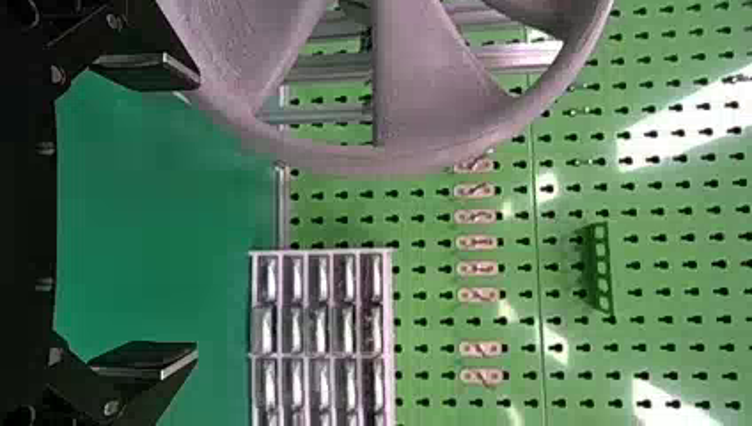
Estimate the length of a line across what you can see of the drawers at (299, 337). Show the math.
Actual size: about 21.8 cm
Edge pixels: (249, 337), (391, 337)
Size in pixels = 391 - 249 = 142 px
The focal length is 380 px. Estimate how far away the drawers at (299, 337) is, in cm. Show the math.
Distance = focal length * actual size / size in pixels = 380 * 21.8 / 142 = 58.3 cm
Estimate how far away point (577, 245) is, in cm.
71.5
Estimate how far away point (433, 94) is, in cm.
22.5
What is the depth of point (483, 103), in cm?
22.7
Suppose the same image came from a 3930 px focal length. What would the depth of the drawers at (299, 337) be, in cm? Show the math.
Distance = focal length * actual size / size in pixels = 3930 * 21.8 / 142 = 603.3 cm
